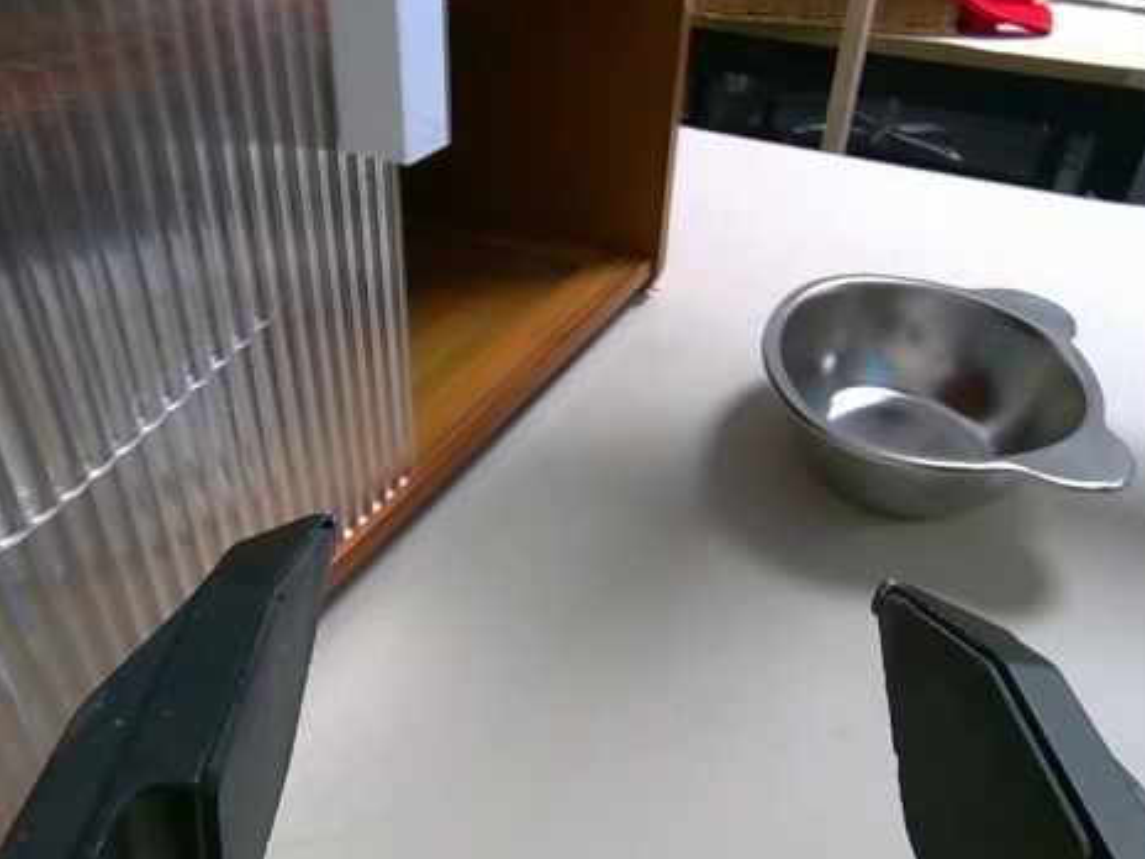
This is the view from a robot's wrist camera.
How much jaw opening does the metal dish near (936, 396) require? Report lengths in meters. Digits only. 0.104
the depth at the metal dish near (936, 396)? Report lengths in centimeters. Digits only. 37.3
